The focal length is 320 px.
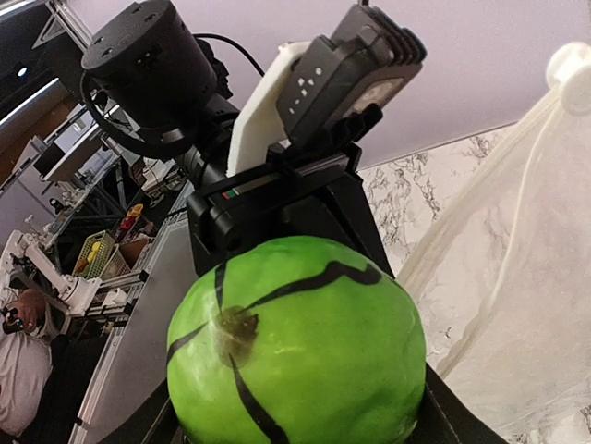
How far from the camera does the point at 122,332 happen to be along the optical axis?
0.710m

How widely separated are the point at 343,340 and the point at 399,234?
45.4 cm

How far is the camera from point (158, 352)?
0.587 metres

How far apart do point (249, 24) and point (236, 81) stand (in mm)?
137

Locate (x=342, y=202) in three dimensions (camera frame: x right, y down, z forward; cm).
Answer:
(2.4, -0.8, 14.2)

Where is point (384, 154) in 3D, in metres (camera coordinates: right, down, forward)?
(0.218, -0.146, 0.688)

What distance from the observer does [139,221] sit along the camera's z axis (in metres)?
2.759

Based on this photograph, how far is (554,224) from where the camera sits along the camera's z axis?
333 millimetres

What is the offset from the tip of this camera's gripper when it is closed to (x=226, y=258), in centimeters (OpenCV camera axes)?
(-2.7, -3.5, 3.9)

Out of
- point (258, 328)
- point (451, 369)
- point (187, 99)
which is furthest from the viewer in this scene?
point (451, 369)

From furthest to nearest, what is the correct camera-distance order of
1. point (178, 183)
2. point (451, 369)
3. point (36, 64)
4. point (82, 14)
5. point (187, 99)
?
point (36, 64), point (178, 183), point (82, 14), point (451, 369), point (187, 99)

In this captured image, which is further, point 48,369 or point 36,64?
point 36,64

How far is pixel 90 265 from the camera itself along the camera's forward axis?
1.387m

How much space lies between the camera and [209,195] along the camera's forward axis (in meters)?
0.133

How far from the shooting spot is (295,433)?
0.055 metres

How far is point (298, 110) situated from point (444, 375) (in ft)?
1.122

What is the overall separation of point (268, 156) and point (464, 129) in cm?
62.5

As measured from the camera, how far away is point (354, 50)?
79 millimetres

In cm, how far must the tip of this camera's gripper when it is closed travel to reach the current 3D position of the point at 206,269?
7.7

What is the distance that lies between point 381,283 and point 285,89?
7.2 cm

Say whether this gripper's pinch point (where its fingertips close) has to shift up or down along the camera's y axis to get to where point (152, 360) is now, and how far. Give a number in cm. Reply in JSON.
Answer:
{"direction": "down", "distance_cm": 24.1}

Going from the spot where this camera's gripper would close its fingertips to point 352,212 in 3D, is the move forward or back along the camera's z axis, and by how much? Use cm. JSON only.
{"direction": "forward", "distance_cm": 4.8}

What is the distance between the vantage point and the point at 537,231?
0.344m

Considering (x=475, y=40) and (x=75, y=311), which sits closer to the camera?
(x=475, y=40)

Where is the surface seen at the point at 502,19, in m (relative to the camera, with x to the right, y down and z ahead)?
(0.407, -0.378, 0.425)

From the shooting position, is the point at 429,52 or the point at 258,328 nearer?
the point at 258,328

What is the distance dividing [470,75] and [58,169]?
1083 mm
